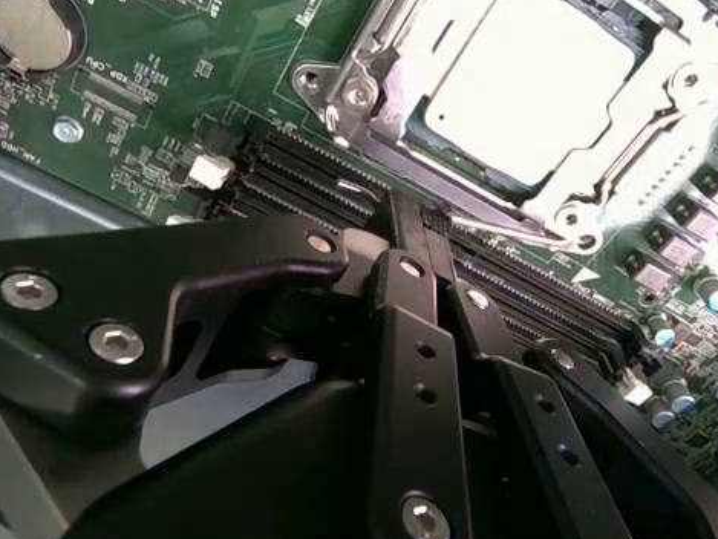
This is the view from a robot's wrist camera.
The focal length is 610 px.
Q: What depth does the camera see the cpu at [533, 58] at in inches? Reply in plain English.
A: 5.8 inches, roughly.
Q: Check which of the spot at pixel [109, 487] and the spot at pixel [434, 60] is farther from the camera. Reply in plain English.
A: The spot at pixel [434, 60] is the farther one.
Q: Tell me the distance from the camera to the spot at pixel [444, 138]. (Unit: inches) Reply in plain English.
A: Looks like 6.3 inches.
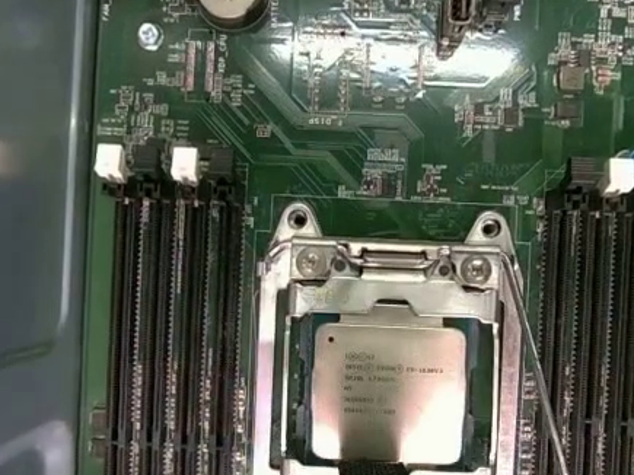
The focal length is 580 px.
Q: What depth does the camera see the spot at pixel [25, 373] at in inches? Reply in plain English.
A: 5.8 inches, roughly.
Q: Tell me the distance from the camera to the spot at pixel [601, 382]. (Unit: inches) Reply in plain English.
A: Looks like 6.3 inches.
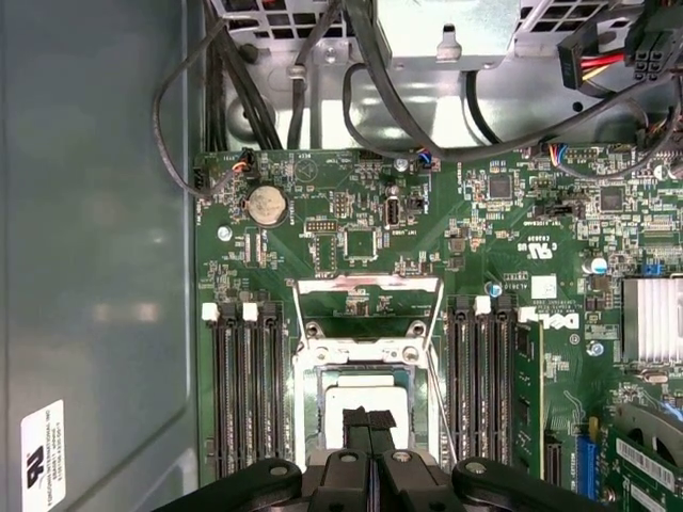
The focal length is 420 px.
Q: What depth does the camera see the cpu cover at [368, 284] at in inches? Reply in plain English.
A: 8.6 inches, roughly.
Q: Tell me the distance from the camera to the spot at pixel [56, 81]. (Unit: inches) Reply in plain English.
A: Looks like 4.9 inches.
